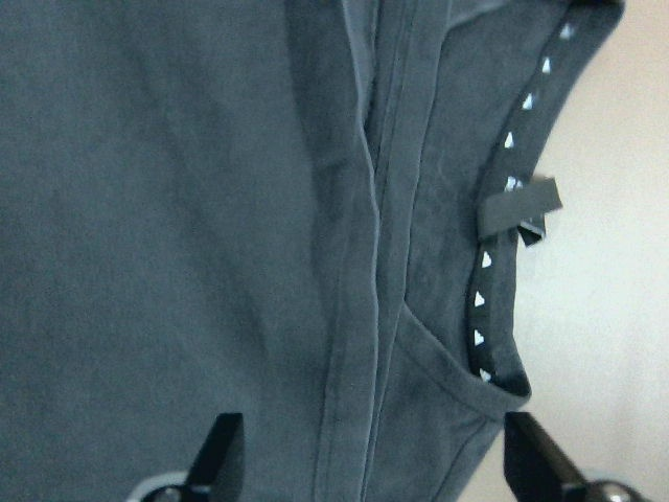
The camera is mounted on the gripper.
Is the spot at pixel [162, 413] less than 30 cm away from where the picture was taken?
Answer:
Yep
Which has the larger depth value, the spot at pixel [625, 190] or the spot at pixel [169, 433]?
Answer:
spot at pixel [625, 190]
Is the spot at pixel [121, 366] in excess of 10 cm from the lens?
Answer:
Yep
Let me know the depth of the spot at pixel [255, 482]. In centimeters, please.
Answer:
20.3
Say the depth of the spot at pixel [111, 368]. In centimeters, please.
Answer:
19.7
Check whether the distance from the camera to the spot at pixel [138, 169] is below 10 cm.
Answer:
Nope
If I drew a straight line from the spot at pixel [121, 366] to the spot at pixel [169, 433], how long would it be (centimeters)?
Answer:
3.4
